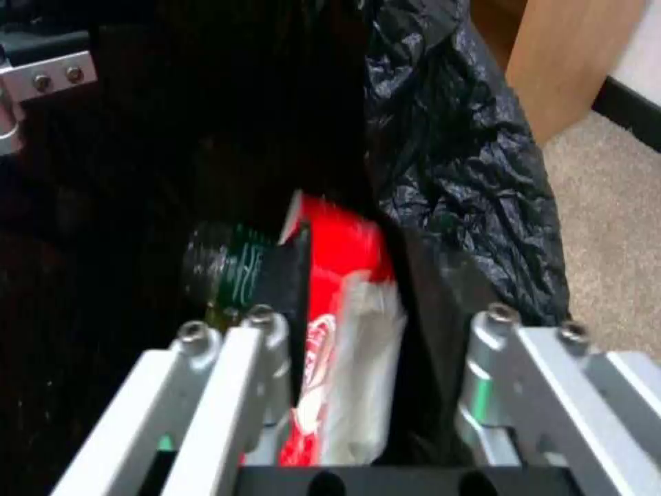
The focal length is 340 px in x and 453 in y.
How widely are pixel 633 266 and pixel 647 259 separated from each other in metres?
0.025

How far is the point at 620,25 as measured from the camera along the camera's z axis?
539mm

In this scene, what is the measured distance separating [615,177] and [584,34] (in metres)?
0.201

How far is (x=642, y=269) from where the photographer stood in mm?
485

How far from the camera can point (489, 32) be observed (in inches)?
26.10

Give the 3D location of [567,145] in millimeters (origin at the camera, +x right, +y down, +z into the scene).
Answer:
(439, -142, 618)

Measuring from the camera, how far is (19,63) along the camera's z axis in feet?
0.409

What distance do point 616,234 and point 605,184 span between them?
0.290 ft

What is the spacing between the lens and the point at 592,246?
0.507 meters

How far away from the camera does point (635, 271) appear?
19.05 inches

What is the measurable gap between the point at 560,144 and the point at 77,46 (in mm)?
723

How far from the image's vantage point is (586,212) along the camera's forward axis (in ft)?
1.772

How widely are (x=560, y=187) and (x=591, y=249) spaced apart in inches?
3.98

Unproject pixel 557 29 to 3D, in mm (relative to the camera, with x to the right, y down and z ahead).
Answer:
(309, -222, 454)

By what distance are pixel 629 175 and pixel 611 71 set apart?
160 mm

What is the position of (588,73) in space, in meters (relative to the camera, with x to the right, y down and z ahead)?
(0.438, -0.222, 0.567)

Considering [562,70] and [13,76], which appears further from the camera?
[562,70]

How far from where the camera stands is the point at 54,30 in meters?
0.131

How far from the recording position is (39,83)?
13.0 centimetres
